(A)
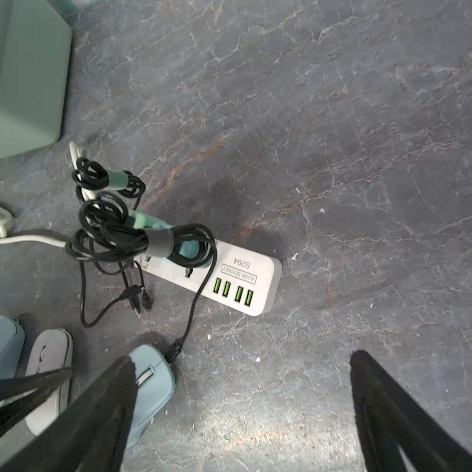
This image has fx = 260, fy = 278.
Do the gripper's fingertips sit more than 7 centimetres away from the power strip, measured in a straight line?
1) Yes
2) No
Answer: 1)
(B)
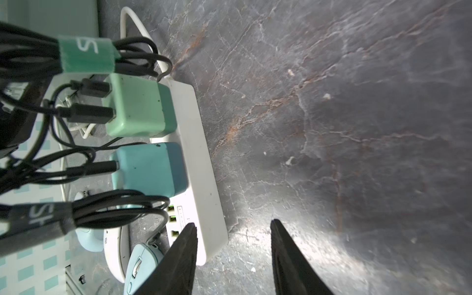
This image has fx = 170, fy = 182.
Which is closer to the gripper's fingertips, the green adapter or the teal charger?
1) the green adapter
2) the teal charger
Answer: 2)
